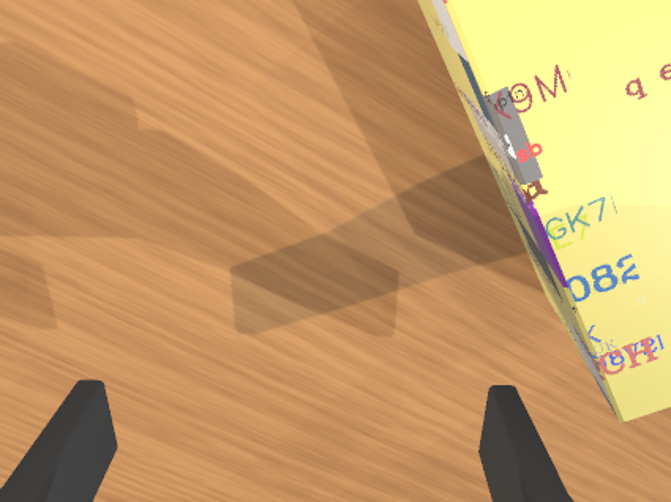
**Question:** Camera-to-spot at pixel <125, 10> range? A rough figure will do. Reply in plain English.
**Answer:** About 12 cm.

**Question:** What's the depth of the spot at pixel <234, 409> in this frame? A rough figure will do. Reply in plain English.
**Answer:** 19 cm.

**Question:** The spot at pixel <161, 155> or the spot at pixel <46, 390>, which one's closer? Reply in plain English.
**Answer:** It's the spot at pixel <161, 155>.

